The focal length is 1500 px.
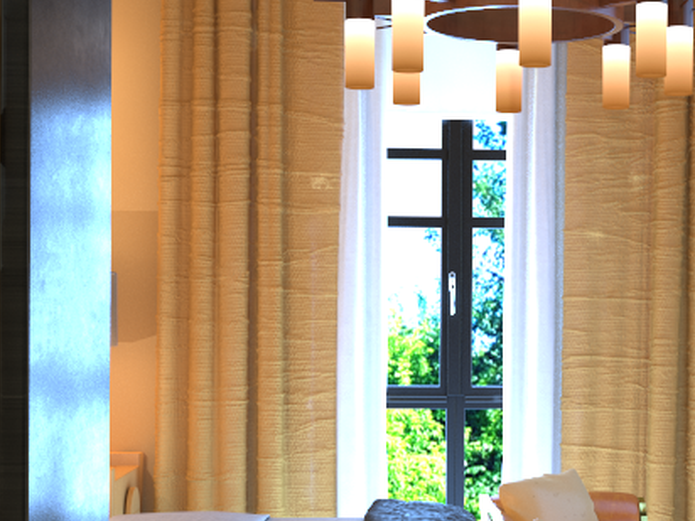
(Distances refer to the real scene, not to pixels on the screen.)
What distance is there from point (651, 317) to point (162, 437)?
2067 millimetres

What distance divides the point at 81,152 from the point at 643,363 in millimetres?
4106

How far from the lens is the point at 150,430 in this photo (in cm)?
637

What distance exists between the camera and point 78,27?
8.01ft

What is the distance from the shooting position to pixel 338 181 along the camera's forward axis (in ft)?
20.4

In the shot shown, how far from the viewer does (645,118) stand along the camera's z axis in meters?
6.20

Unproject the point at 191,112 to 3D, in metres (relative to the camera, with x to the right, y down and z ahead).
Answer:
(-0.63, -0.60, 6.26)

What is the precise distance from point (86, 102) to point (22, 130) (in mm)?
387

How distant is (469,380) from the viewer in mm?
6582

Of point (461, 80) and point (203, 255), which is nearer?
point (203, 255)

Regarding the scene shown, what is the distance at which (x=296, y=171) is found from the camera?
20.4ft

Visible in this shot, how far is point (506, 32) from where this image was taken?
4.76 metres

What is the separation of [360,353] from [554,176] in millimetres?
1094

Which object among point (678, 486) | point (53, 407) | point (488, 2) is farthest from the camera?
point (678, 486)

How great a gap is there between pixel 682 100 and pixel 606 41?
4.73ft

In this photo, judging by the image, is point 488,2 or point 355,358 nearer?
point 488,2

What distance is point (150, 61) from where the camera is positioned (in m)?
6.42

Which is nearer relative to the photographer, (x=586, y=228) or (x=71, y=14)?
(x=71, y=14)

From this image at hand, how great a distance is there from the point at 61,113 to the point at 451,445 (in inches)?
176

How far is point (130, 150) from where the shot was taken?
6.41m

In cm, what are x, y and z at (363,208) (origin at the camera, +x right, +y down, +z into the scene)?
(7, -22, 628)

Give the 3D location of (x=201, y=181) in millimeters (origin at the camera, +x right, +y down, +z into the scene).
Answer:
(-580, -318, 6172)

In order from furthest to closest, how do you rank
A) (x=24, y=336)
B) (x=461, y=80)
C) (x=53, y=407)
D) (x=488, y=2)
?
(x=461, y=80)
(x=488, y=2)
(x=53, y=407)
(x=24, y=336)
